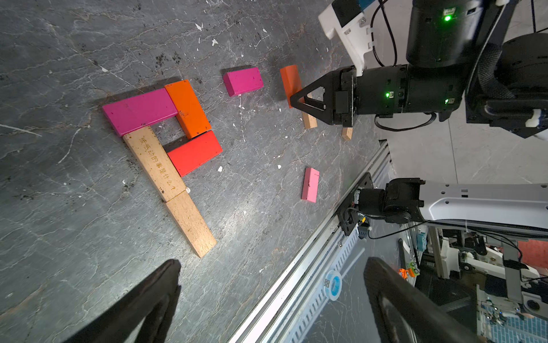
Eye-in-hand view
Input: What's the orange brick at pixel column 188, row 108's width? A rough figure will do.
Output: 3 cm
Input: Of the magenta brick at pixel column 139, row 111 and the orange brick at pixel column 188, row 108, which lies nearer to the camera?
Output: the magenta brick
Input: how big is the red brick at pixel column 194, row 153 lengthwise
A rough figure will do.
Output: 6 cm
